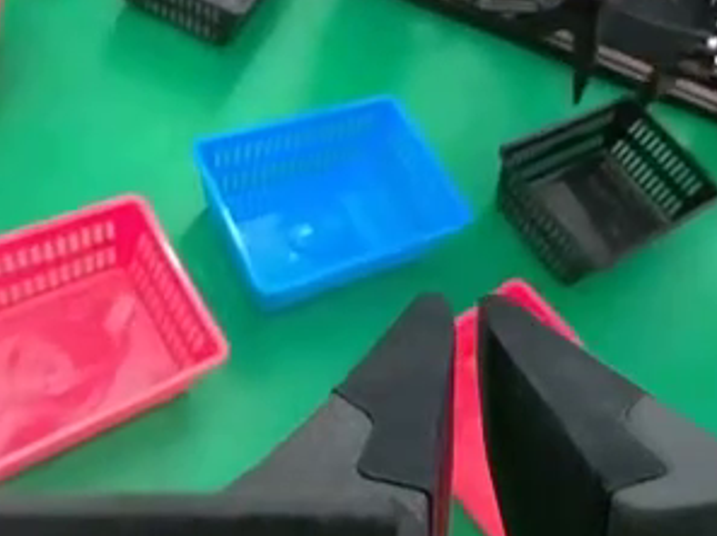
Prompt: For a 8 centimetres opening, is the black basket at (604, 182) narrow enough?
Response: no

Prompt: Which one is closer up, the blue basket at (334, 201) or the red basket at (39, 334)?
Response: the red basket

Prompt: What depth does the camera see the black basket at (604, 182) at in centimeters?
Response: 64.2 centimetres

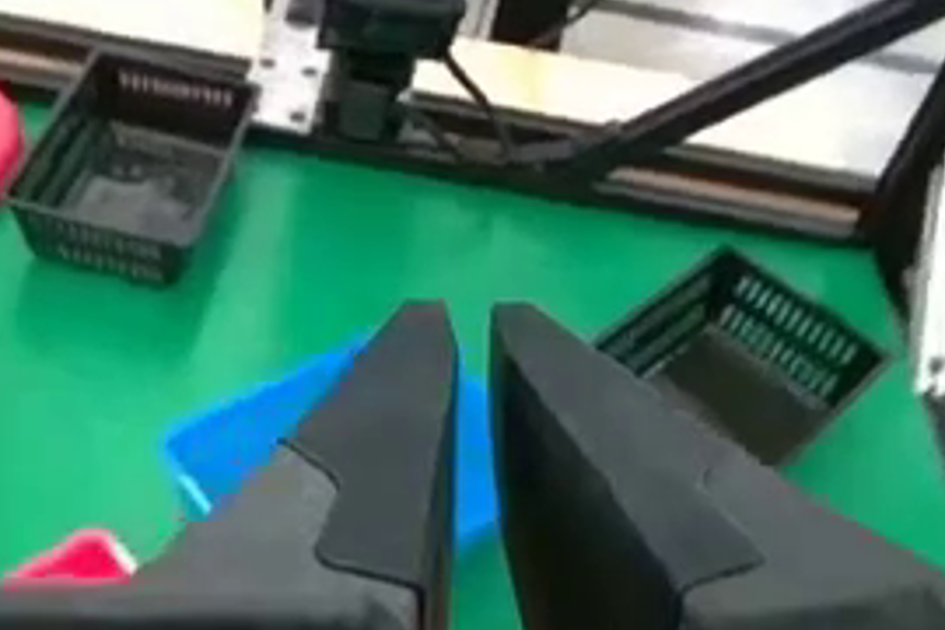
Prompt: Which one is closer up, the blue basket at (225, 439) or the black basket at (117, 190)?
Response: the blue basket

